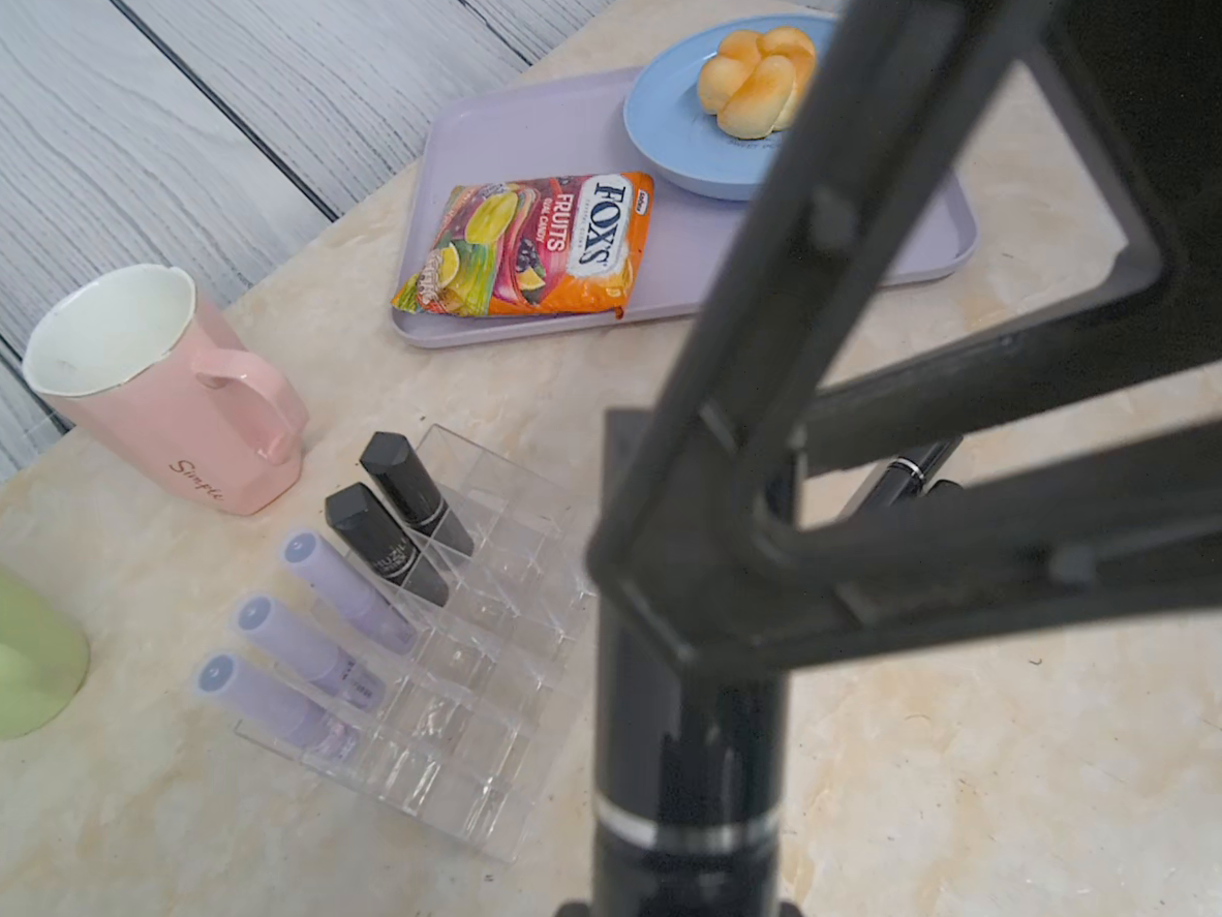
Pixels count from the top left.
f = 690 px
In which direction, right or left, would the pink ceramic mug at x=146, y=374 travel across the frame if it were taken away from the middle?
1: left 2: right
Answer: 1: left
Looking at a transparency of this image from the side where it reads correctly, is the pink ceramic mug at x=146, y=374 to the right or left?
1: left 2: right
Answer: 1: left
